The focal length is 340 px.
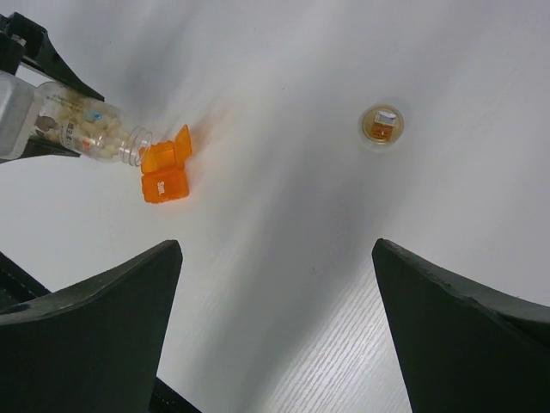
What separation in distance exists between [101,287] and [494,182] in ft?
1.063

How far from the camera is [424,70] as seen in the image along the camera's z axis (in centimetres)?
32.0

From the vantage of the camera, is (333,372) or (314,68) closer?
(333,372)

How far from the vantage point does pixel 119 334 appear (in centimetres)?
9.3

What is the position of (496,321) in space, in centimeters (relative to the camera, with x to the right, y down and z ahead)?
(4.3, 2.2, 6.6)

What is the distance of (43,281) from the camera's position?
0.363 m

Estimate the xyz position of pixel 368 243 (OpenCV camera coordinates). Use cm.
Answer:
(8.3, 3.2, 31.3)

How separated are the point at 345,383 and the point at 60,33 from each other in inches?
19.38

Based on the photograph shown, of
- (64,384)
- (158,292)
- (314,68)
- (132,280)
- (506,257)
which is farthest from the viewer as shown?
(314,68)

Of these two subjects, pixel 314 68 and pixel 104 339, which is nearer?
pixel 104 339

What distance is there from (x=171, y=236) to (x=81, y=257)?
0.349ft

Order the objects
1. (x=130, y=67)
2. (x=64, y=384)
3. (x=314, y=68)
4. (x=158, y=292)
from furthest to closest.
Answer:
(x=130, y=67) > (x=314, y=68) > (x=158, y=292) > (x=64, y=384)

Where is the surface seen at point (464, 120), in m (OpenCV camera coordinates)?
(0.172, -0.081, 0.310)

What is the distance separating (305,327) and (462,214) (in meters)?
0.177

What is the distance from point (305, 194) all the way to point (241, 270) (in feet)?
0.318

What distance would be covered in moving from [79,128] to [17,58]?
0.121 meters

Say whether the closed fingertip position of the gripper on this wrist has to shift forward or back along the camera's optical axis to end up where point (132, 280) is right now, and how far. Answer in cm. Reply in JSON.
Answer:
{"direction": "back", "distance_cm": 4.8}

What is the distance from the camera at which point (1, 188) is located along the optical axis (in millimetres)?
383

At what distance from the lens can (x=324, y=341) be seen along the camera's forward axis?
12.26 inches

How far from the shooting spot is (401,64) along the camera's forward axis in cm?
32.4

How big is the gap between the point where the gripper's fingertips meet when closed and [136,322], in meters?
0.065

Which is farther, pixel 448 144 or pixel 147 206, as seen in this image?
pixel 147 206

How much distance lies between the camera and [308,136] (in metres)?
0.332

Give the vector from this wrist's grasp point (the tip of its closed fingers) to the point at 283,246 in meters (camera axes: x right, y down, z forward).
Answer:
(0.005, 0.020, 0.176)

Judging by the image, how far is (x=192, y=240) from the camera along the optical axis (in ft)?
1.117

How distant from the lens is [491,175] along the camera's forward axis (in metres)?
0.301

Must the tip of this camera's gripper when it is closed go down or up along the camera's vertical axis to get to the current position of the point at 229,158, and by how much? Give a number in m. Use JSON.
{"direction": "up", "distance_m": 0.068}
